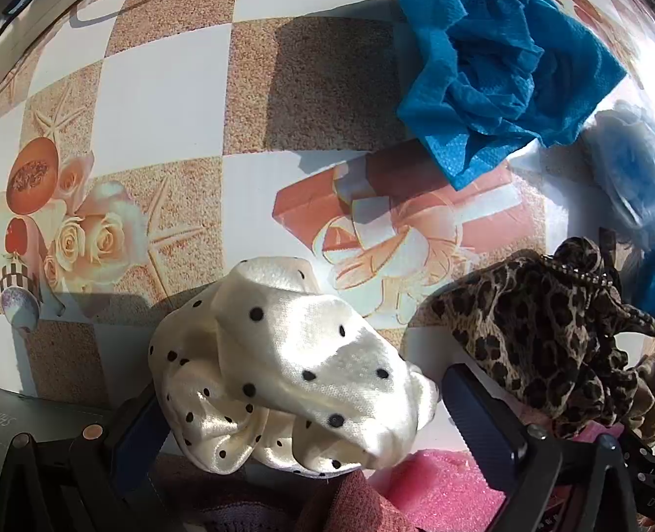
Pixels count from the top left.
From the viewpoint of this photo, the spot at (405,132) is 2.9 in away.
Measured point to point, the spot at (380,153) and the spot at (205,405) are 3.1 in apart.
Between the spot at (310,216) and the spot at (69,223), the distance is 3.0 in.
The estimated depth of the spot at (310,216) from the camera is 3.0 in.
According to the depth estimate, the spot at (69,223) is 2.7 in from the camera.
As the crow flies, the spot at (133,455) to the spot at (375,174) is 4.0 in.
